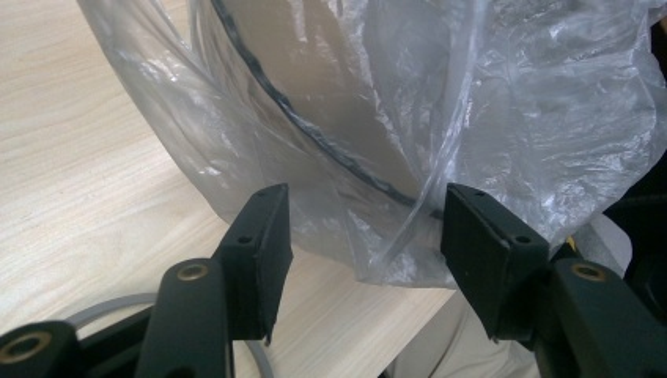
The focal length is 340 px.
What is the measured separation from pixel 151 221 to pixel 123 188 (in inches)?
1.50

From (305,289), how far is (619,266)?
5.235 feet

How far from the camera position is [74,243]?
27.5cm

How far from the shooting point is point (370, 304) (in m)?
0.361

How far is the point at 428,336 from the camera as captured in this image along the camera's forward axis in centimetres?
45.6

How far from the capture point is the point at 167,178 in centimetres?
31.4

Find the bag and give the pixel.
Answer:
[409, 158]

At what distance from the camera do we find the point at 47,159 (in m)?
0.282

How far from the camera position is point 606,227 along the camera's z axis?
1.398 metres

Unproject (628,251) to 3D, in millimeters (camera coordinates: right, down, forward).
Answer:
(1210, 256, 1379)

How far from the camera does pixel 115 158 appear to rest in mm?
302

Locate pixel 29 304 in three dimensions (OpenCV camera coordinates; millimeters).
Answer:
(-229, 88, 256)

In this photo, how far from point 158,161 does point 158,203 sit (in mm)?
40

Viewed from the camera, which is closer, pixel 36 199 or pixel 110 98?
pixel 36 199

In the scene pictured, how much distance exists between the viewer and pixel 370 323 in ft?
1.166

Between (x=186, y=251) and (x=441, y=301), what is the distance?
0.282 metres

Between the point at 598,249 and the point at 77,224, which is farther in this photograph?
the point at 598,249

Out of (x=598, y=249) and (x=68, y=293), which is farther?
(x=598, y=249)
